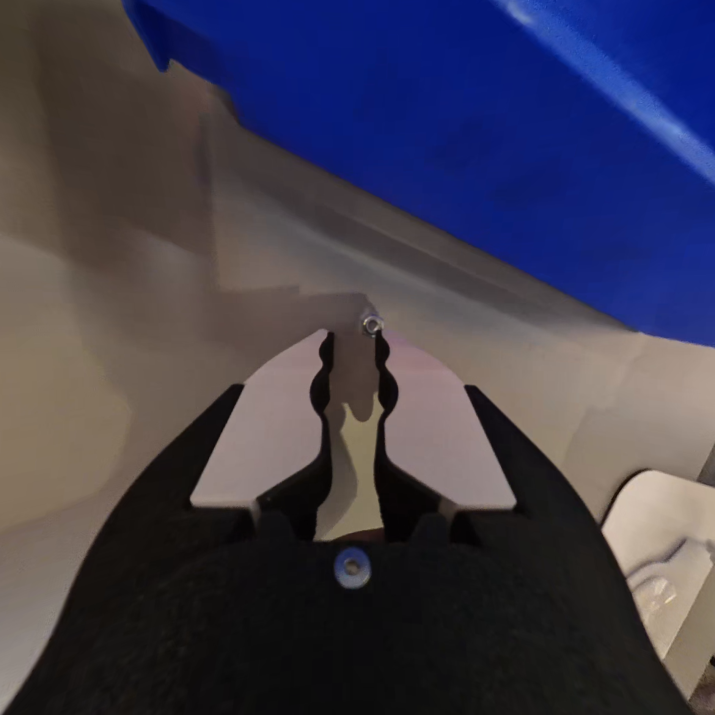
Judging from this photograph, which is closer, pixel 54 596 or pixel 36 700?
pixel 36 700

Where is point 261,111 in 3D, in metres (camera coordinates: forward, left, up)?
(0.099, 0.031, 0.079)

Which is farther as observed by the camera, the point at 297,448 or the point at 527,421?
the point at 527,421

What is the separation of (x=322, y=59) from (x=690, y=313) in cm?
17.0

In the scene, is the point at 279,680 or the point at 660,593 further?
the point at 660,593

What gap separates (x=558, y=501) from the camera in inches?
2.49

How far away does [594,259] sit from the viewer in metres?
0.113

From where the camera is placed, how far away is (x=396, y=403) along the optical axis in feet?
0.289

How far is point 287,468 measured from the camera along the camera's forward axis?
0.226ft

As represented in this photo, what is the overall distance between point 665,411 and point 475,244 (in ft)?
0.701

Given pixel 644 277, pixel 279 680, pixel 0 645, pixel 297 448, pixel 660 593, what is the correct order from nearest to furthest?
pixel 279 680 < pixel 297 448 < pixel 644 277 < pixel 0 645 < pixel 660 593

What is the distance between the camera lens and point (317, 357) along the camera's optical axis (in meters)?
0.106

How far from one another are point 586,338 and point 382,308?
0.140 m

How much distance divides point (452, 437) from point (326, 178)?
0.119m

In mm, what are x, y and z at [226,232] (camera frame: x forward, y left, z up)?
(126, 55, 52)

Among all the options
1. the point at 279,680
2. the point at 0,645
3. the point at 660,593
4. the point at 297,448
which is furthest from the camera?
the point at 660,593

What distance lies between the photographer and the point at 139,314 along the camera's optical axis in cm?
12.3

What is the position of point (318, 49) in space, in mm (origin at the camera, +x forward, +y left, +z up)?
(62, 8, 62)

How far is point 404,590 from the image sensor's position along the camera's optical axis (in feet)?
0.153

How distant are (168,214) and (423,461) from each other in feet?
0.424

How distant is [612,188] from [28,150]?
17.7 cm

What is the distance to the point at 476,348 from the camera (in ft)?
0.567

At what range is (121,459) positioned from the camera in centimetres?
13.2
